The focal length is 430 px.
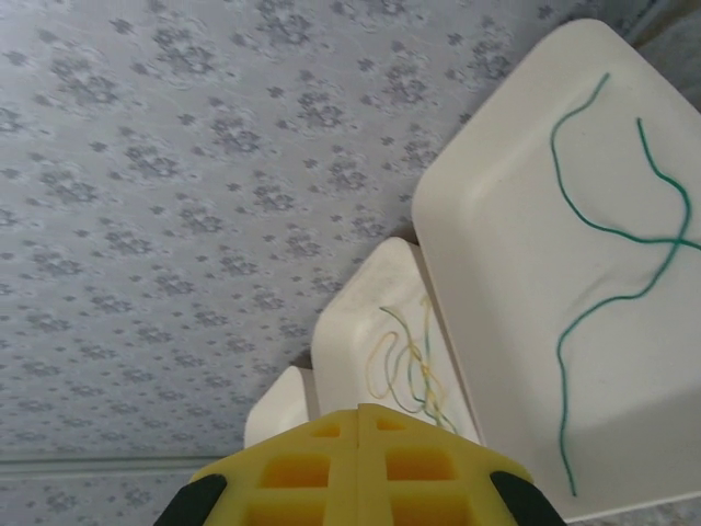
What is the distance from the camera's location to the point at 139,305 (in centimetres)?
56.6

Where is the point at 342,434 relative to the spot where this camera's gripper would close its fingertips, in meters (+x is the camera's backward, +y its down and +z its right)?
(0.017, -0.005, -0.003)

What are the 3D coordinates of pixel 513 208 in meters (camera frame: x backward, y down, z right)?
(-0.473, -0.061, 0.179)

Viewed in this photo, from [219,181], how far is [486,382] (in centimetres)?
33.6

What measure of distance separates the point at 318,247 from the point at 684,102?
392 mm

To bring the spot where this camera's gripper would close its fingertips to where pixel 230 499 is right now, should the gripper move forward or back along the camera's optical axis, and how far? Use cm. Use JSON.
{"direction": "back", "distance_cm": 3.5}

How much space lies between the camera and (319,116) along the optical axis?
0.424 meters

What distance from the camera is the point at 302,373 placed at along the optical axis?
2.216 ft

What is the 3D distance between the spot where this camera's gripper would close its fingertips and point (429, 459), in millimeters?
25

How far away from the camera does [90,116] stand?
14.82 inches

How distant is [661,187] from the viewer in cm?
34.9

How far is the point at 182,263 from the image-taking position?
0.528 metres

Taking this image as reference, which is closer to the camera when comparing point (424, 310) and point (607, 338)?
point (607, 338)

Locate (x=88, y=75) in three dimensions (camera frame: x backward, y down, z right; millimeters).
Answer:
(-351, -156, -219)

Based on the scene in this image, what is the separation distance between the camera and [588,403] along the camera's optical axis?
1.189 ft

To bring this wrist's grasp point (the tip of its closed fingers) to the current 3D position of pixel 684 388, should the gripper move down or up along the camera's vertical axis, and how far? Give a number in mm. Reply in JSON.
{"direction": "down", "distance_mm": 56}

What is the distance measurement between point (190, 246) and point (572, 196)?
42.2cm

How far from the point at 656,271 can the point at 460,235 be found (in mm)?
214

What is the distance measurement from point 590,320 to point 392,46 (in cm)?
30.4

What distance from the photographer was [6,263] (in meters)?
0.472

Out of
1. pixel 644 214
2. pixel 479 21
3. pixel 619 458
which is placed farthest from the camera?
pixel 479 21

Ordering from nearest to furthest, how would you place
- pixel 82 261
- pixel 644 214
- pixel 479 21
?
pixel 644 214 < pixel 479 21 < pixel 82 261

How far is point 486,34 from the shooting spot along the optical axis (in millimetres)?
398

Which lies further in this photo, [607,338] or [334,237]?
[334,237]

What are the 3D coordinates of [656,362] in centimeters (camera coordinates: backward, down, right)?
(-32.7, 7.6, 23.6)

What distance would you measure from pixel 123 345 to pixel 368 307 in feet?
1.195

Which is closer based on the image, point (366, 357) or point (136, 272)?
point (136, 272)
